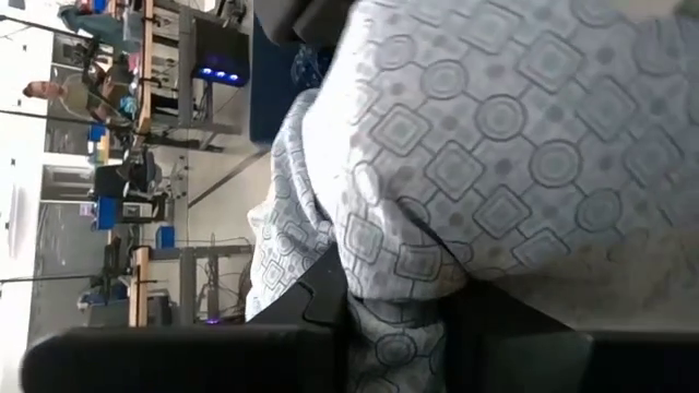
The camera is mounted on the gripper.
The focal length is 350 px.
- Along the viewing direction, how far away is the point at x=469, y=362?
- 6.6 cm
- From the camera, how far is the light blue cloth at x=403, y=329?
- 7.2 cm
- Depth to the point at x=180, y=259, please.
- 283.2 cm
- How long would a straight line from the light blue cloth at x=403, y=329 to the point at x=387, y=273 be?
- 1.2 cm
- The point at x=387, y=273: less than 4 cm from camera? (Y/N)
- N
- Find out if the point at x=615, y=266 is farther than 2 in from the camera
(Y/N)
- Y
